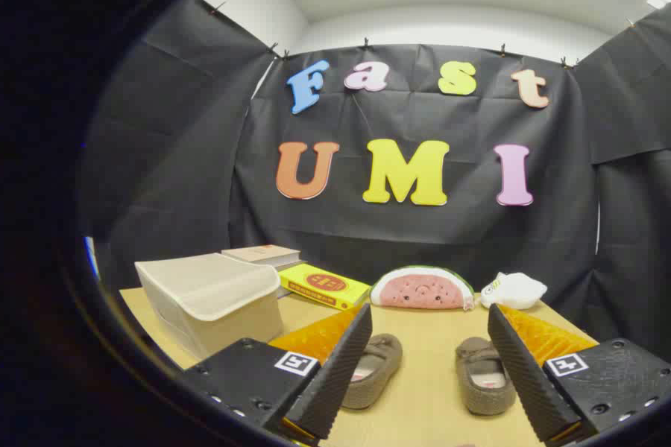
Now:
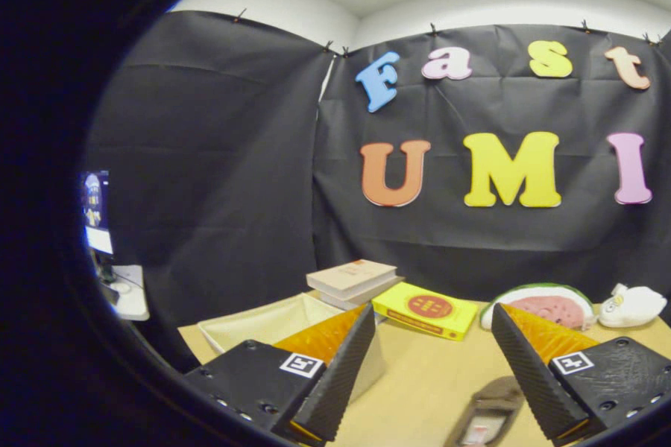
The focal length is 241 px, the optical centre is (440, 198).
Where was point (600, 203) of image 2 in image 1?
[482, 203]
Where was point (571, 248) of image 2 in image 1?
[455, 241]
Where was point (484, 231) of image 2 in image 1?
[379, 224]
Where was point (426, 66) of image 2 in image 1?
[349, 77]
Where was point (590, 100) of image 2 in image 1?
[485, 115]
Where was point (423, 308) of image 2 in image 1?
[319, 282]
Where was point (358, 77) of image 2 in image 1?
[290, 81]
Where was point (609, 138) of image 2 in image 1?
[496, 149]
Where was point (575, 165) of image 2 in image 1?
[462, 170]
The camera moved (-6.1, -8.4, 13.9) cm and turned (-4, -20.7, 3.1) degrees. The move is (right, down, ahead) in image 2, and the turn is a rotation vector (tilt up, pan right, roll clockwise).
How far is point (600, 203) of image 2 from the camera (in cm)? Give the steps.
Match in image 1: (482, 203)
Lens distortion: too large to triangulate
Depth by eye ≈ 73.4 cm
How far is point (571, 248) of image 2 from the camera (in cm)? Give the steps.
Match in image 1: (455, 241)
Lens distortion: too large to triangulate
Depth by eye ≈ 76.4 cm
